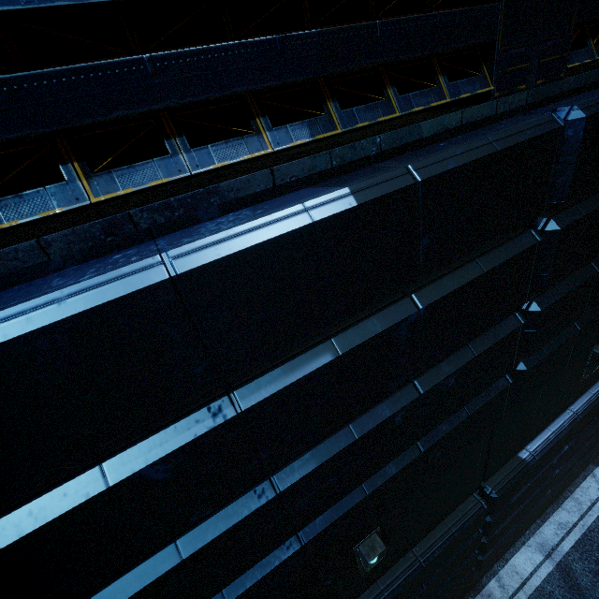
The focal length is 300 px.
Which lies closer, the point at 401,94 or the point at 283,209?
the point at 283,209

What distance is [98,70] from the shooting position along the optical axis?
1312 millimetres

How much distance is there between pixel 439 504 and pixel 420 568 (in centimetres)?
112

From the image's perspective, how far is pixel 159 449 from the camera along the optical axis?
168cm

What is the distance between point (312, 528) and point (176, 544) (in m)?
1.30

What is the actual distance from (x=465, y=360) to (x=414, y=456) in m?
1.17

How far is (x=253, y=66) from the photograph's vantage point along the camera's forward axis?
1.58m

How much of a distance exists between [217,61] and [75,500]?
7.69 feet

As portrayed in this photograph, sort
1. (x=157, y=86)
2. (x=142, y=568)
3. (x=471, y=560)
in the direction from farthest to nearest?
(x=471, y=560), (x=142, y=568), (x=157, y=86)

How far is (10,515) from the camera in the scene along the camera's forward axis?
147 cm

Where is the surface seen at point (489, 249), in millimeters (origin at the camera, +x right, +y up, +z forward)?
(1682, 444, 2658)

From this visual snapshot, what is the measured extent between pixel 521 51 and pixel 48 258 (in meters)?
3.62

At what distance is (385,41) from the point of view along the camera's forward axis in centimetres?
186

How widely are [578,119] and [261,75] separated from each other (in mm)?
2602

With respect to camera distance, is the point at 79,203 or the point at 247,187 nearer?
the point at 79,203

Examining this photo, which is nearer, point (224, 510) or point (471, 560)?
point (224, 510)

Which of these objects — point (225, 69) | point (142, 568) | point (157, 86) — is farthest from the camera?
point (142, 568)

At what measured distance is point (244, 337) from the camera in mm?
1641

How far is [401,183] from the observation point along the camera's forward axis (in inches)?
70.3

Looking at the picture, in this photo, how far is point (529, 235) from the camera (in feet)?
9.08

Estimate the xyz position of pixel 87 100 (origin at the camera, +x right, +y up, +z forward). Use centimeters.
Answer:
(-94, 88, 133)

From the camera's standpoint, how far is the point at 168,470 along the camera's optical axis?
5.66ft

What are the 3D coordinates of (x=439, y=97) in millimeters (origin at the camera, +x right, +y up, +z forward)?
(1032, 1488, 2209)
